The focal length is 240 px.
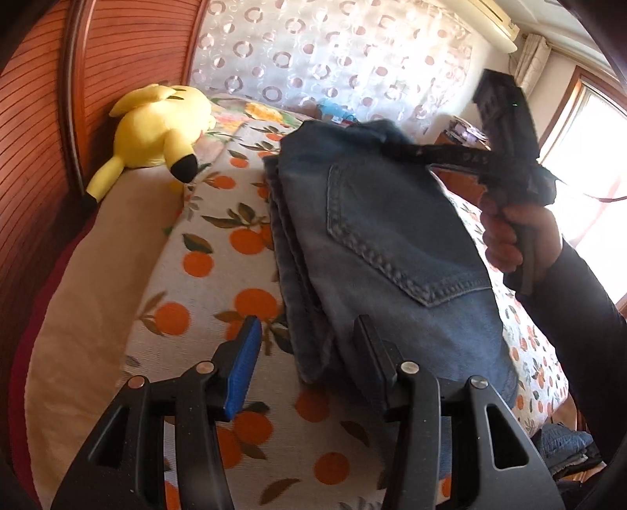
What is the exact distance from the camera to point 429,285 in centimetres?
13.9

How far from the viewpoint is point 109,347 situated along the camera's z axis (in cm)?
24.3

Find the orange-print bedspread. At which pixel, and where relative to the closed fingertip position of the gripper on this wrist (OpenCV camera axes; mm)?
[220, 283], offset (-52, -23, 9)

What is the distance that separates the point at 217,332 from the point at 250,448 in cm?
6.4

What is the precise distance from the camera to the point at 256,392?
0.108 meters

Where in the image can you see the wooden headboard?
(35, 118)

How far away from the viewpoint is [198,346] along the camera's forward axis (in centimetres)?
11.3

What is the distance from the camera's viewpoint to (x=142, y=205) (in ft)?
1.273

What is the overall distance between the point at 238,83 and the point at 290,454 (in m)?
2.074

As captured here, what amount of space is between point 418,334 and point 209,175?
208 millimetres

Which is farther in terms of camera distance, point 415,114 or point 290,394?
point 415,114

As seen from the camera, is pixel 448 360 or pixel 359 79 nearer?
pixel 448 360

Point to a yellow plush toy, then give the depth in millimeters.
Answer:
[157,126], 378 millimeters

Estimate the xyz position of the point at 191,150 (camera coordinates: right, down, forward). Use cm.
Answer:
(-22.3, -21.6, 39.2)

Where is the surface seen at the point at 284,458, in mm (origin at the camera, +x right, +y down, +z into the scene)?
(-11, 96, 89)

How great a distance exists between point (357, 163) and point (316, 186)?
0.054 metres

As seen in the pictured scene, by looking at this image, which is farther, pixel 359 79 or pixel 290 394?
pixel 359 79

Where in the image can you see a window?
[588,165]

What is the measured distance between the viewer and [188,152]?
385 mm

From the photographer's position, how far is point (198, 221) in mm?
162

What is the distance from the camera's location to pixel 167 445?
0.242ft
